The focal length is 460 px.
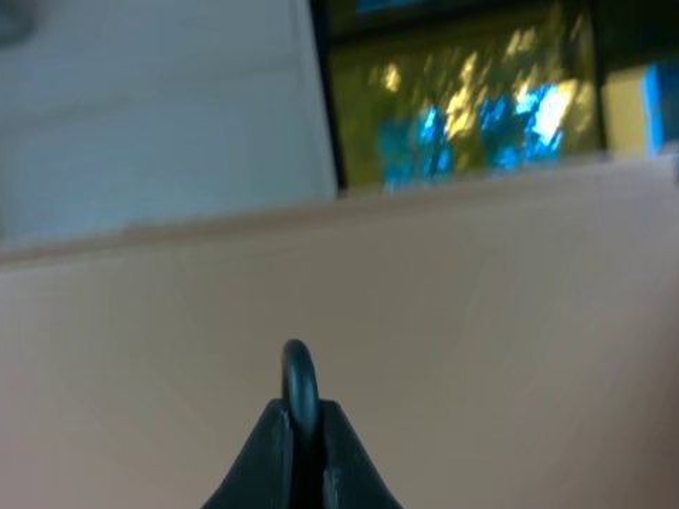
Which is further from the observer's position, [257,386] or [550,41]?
[550,41]

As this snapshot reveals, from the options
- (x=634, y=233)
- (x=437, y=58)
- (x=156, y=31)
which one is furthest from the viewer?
(x=437, y=58)

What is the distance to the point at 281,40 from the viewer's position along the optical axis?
1.496 m

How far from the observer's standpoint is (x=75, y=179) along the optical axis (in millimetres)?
1499

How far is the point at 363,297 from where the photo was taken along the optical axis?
1.914 feet

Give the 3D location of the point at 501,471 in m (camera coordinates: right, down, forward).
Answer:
(0.201, 0.271, 0.587)

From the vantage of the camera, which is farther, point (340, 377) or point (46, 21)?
point (46, 21)

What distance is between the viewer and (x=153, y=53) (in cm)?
149.0

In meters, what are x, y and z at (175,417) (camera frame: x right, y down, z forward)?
(-0.223, 0.221, 0.605)

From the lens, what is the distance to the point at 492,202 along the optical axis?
1.864 feet

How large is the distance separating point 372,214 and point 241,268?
0.180 metres

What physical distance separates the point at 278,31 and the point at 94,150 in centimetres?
73.7

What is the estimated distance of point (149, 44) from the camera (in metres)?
1.489

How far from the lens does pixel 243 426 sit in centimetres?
60.0

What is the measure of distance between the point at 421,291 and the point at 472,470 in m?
0.235

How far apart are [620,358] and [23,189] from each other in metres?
1.739

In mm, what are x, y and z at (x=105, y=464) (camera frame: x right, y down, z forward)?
(-327, 293, 615)

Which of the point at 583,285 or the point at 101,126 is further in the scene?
the point at 101,126

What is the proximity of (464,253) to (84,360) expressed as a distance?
1.728 ft

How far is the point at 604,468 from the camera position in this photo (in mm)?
579

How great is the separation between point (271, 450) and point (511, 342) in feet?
1.830

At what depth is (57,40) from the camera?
4.892 feet

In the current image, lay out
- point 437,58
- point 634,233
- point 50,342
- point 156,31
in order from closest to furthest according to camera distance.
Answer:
point 634,233
point 50,342
point 156,31
point 437,58
